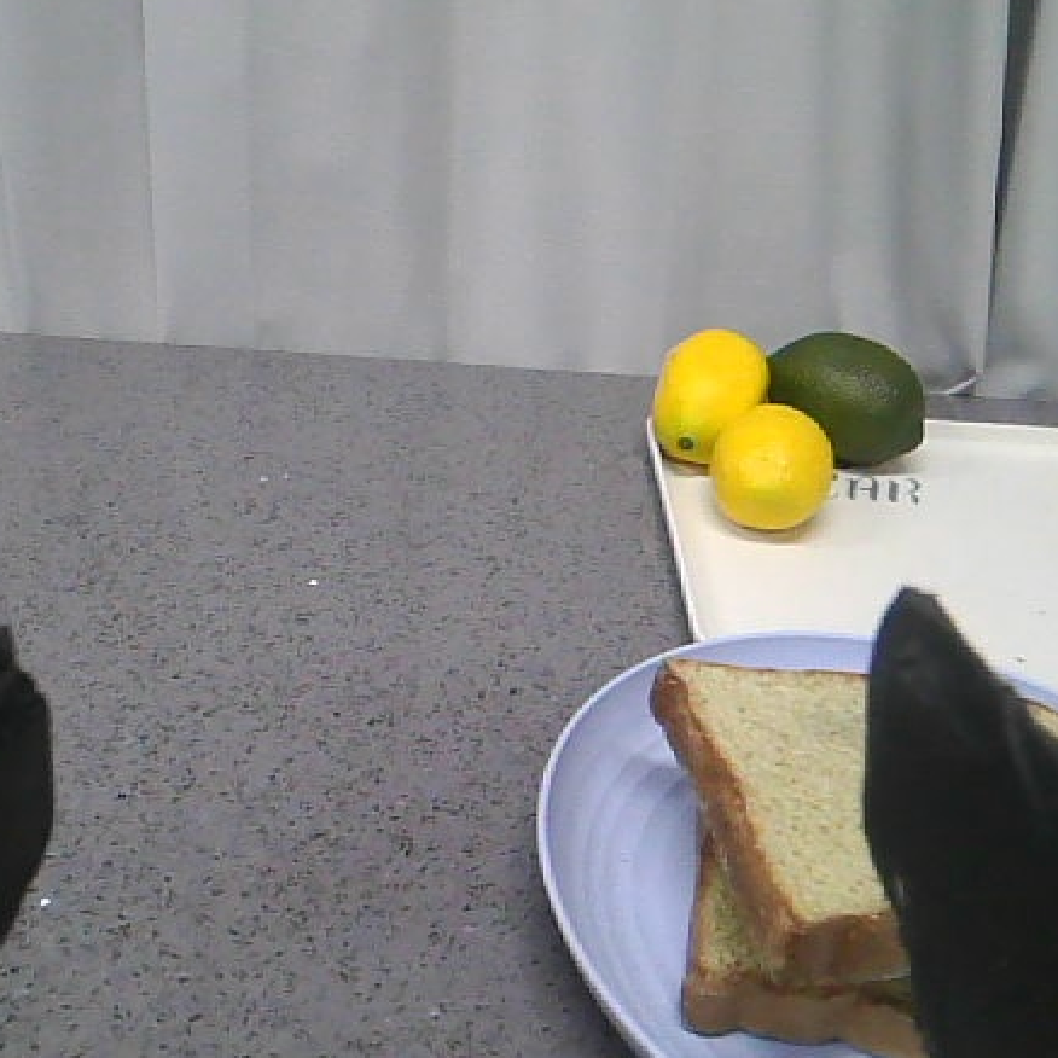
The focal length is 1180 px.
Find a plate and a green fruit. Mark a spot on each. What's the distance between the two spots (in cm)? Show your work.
Plate: at (617, 803), depth ≈ 39.1 cm
Green fruit: at (836, 375), depth ≈ 62.6 cm
Offset across the image ≈ 21.3 cm
Depth offset = 62.6 − 39.1 = 23.5 cm
Straight-line distance = √(offset across the image² + depth offset²) = √(21.3² + 23.5²) = 31.7 cm
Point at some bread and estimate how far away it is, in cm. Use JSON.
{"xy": [730, 989], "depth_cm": 31.2}
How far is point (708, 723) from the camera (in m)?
0.353
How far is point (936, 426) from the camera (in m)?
0.699
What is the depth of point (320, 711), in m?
0.438
